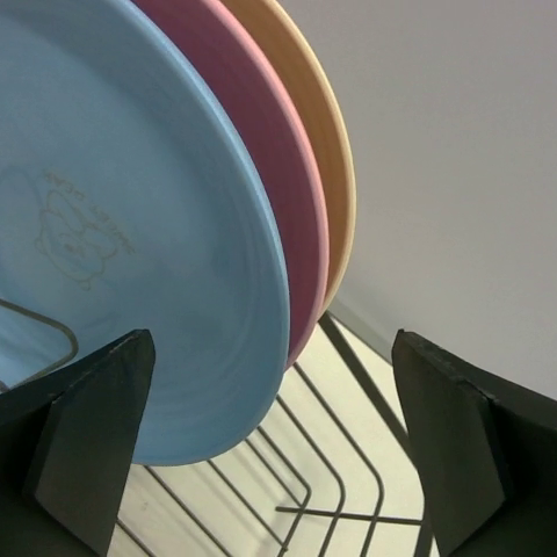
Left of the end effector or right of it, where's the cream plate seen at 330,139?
Going by the photo, right.
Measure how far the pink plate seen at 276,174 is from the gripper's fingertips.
Looks like 5.3 centimetres.
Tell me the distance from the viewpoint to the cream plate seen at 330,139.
Estimated at 14.7 centimetres.
